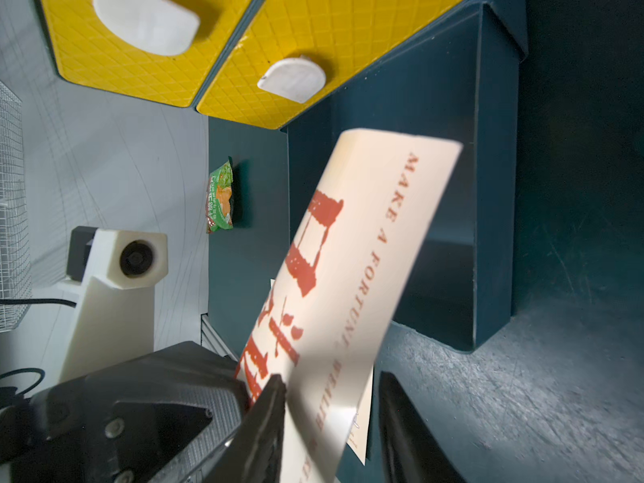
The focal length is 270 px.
Prompt: Quick one: fingertip distance to the drawer fronts at pixel x=349, y=54 (millimetres)? Number only.
Response: 163

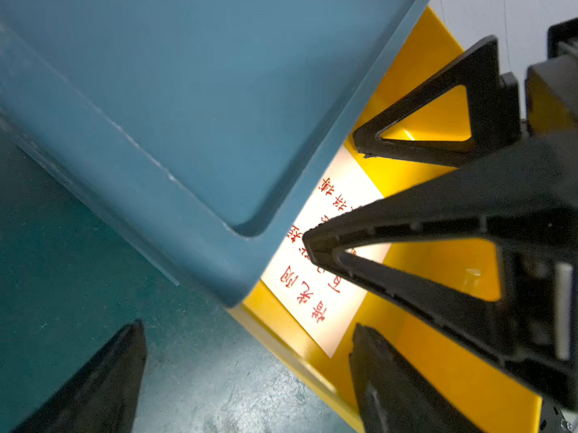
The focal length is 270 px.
Prompt: Quick one: fingertip distance to the blue casing at pixel x=200, y=79 (millimetres)? Number only.
Response: 84

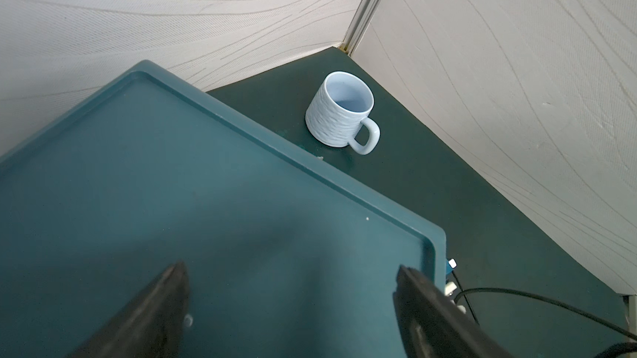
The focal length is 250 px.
Prompt: Quick one: fingertip distance to the light blue mug (millimetres)? Number only.
Response: 308

